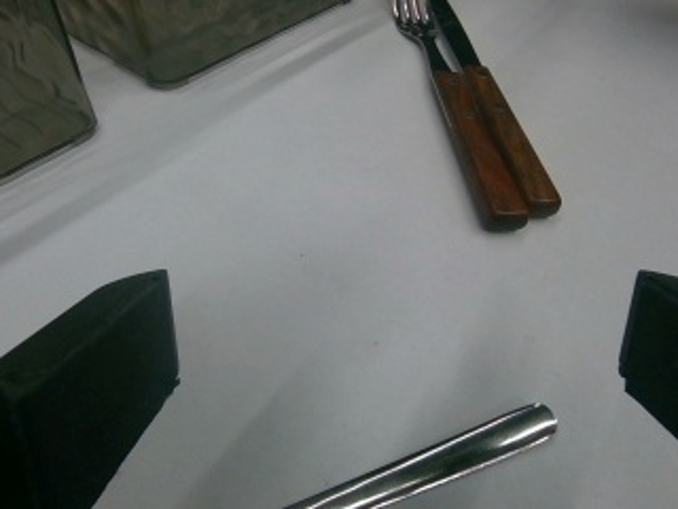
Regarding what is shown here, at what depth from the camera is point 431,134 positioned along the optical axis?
20.5cm

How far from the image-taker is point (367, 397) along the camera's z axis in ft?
0.415

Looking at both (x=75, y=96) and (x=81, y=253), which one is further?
(x=75, y=96)

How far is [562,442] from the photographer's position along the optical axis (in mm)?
123

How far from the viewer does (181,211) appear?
0.533 ft

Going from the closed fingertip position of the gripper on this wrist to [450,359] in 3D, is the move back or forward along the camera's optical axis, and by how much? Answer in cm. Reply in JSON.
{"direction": "forward", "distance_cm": 2.4}

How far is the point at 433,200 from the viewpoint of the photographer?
179mm

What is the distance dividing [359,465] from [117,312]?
74 millimetres

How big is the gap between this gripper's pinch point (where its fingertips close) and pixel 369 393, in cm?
3.6

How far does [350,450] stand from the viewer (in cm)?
11.7

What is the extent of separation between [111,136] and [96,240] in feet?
0.176

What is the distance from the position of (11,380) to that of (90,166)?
13.6 cm

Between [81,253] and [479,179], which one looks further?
[479,179]

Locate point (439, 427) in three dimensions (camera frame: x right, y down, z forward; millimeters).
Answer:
(27, 47, 123)

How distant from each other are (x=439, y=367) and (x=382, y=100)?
0.445 ft

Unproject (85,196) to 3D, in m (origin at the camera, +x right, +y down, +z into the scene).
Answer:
(-0.088, -0.020, 0.162)

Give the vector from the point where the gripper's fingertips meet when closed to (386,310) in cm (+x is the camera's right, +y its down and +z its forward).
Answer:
(0.1, 1.1, 3.3)

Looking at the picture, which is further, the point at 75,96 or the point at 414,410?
the point at 75,96

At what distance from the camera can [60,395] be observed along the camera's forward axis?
5.9 centimetres

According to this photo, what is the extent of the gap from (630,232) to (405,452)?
0.131 metres

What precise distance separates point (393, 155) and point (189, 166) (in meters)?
0.082

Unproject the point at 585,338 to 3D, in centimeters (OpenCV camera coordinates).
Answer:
(8.0, 2.7, 14.6)

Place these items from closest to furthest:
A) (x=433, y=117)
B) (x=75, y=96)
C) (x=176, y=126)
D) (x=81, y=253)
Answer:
(x=81, y=253), (x=75, y=96), (x=176, y=126), (x=433, y=117)

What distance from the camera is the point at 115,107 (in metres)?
0.194

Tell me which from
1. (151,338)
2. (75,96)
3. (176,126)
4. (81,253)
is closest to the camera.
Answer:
(151,338)

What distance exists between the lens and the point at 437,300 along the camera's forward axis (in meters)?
0.149

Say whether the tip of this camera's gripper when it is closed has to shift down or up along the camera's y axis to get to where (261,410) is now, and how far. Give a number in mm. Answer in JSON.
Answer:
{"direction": "down", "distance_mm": 35}
